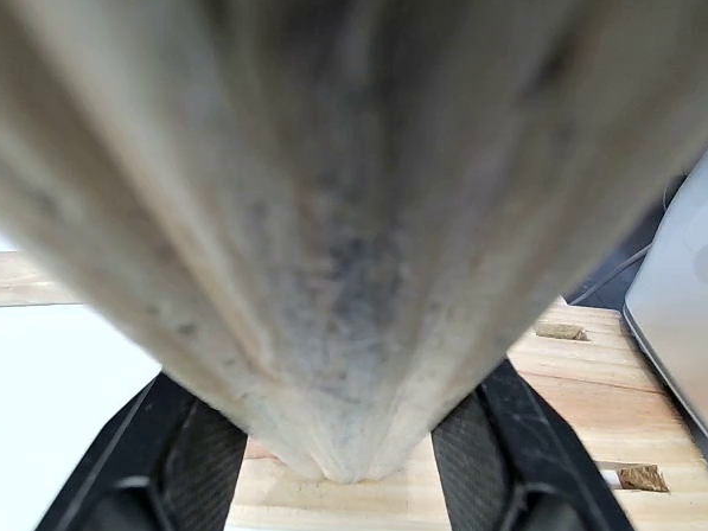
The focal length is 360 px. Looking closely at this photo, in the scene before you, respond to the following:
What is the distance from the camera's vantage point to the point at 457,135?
3.6 cm

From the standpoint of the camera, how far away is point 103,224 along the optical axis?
0.137 feet

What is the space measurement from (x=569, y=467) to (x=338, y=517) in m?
0.070

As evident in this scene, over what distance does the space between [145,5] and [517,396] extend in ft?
0.232

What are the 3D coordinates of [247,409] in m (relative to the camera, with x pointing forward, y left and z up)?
(0.065, 0.020, -0.027)

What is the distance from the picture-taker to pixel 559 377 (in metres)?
0.161

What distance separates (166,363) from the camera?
5.7 centimetres

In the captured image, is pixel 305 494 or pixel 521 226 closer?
pixel 521 226

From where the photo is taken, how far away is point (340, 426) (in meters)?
0.066

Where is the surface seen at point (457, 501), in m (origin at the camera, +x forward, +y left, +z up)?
(0.066, -0.020, -0.045)

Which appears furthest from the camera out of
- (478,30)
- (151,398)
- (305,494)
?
(305,494)

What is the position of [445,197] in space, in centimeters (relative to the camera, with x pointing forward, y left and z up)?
(4.0, -1.0, 0.7)

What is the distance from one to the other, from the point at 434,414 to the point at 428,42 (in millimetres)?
61

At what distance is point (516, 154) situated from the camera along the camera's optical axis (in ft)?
0.124

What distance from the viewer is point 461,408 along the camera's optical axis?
0.217 ft

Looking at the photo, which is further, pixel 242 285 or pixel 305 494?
pixel 305 494

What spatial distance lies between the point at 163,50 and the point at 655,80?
0.146 feet

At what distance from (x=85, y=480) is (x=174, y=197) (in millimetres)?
47

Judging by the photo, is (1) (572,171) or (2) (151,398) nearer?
(1) (572,171)

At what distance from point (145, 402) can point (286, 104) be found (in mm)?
55

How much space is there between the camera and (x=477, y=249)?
4.4 cm

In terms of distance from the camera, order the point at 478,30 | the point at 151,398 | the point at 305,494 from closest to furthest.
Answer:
the point at 478,30 < the point at 151,398 < the point at 305,494

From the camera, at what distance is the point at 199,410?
0.062m
